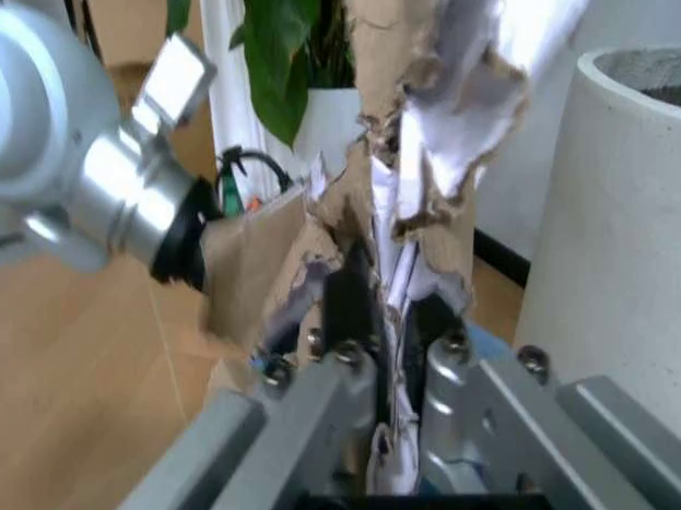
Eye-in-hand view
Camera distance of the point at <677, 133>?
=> 232 millimeters
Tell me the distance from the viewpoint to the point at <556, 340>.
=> 350 millimeters
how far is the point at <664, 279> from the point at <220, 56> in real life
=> 1079 millimeters
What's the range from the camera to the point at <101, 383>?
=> 740 millimeters
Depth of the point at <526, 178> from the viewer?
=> 888 millimeters
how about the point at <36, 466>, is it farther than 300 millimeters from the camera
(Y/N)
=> Y
